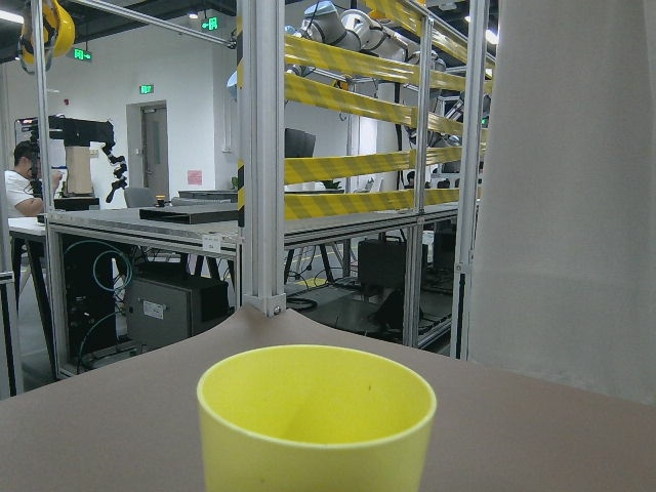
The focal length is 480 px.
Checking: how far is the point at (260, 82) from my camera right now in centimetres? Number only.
61.4
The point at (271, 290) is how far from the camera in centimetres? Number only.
64.4
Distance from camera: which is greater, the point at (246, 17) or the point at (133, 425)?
point at (246, 17)
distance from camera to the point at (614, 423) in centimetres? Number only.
35.5
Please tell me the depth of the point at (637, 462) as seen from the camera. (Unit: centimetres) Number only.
30.4
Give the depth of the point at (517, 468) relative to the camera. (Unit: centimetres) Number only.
29.9
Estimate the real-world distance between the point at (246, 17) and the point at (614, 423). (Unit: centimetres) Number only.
59.0
